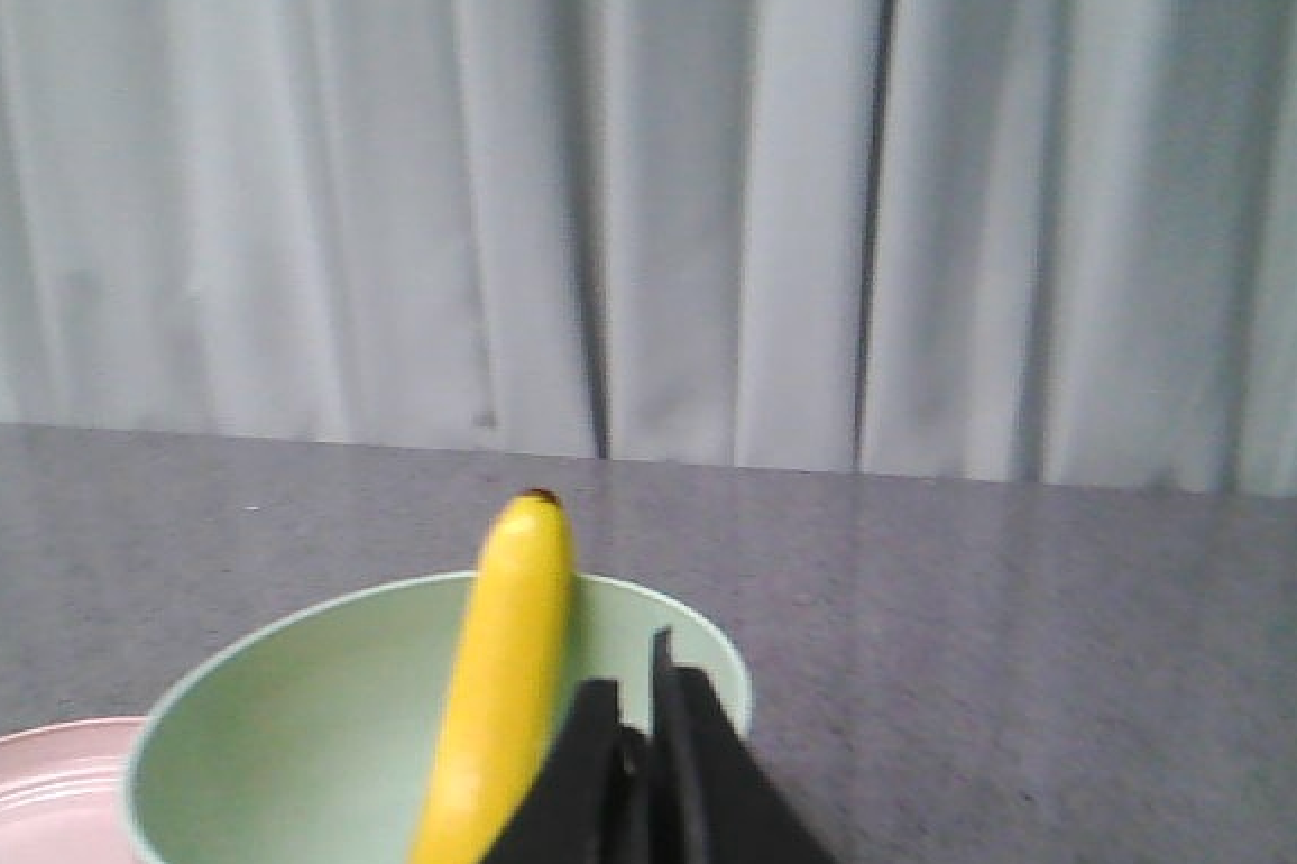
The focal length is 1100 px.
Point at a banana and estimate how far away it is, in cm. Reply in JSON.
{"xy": [499, 708], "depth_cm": 39.4}
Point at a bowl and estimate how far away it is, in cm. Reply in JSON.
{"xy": [279, 764], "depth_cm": 40.9}
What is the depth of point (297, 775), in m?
0.413
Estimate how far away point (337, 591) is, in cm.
67.0
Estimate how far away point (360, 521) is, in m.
0.766
